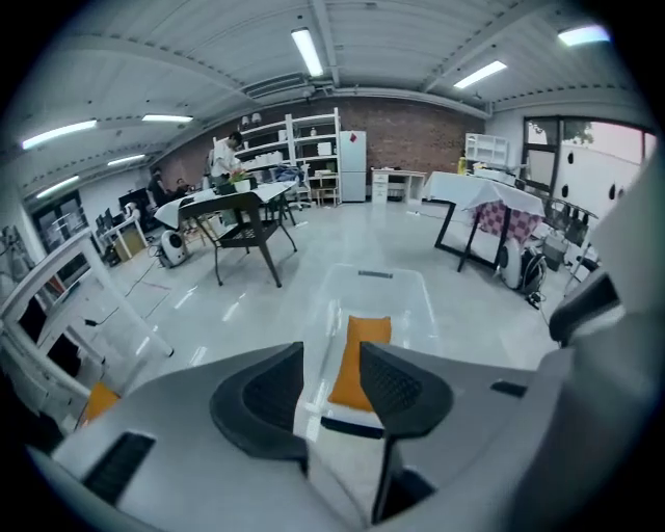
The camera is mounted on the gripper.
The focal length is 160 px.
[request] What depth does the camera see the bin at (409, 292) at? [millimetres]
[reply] 750 mm
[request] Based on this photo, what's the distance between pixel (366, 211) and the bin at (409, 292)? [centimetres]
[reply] 234 cm
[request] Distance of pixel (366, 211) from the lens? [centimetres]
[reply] 277 cm
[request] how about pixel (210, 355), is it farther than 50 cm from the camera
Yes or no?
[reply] Yes
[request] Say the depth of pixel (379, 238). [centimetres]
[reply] 177 cm
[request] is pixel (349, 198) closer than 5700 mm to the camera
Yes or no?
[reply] Yes
